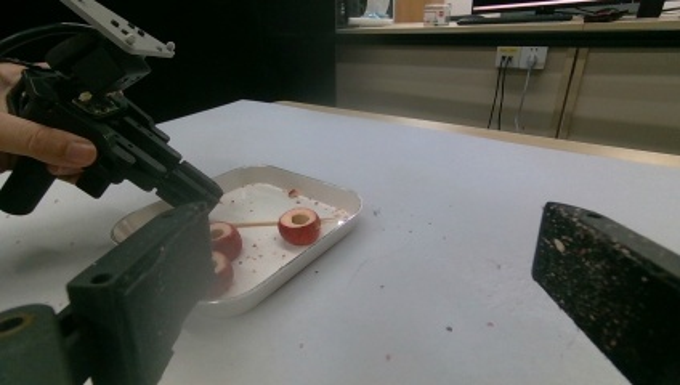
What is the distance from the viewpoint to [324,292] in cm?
21.1

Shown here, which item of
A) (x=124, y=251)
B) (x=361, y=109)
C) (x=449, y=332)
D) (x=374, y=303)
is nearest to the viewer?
(x=124, y=251)

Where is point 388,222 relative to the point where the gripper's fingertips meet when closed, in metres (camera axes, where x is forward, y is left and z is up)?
(0.165, -0.030, -0.017)

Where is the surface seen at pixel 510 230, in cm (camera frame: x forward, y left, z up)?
(25.7, -12.7, -2.8)

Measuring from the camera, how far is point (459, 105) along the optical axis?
1489mm

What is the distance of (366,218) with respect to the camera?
0.283 m

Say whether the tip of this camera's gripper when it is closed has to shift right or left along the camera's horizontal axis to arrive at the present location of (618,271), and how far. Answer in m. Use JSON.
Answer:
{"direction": "right", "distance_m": 0.044}

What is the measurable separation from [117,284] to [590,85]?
4.984 feet

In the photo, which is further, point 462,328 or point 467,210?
point 467,210

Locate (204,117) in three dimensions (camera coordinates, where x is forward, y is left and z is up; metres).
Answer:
(0.599, 0.233, 0.128)

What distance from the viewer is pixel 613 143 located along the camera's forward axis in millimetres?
1230

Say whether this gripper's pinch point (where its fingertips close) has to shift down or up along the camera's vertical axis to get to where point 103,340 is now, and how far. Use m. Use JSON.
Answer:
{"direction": "down", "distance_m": 0.018}

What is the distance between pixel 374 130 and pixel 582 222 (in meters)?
0.421

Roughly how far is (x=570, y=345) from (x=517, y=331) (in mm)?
23

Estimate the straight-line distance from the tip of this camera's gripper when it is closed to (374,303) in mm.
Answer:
107

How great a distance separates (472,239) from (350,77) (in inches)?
63.79

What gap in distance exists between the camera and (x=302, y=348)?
0.578 feet

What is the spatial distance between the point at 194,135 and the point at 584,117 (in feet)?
4.387

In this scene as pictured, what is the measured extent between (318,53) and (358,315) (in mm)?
1407

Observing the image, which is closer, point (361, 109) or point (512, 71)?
point (512, 71)

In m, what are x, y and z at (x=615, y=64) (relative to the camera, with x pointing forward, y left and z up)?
(1.149, -0.915, 0.422)

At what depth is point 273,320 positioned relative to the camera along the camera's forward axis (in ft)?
0.637

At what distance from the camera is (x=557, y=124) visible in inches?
51.53

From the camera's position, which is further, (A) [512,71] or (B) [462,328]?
(A) [512,71]

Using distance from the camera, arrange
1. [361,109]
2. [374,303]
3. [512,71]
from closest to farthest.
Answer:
1. [374,303]
2. [512,71]
3. [361,109]

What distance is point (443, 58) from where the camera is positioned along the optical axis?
145.3 cm

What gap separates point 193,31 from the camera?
1074 millimetres
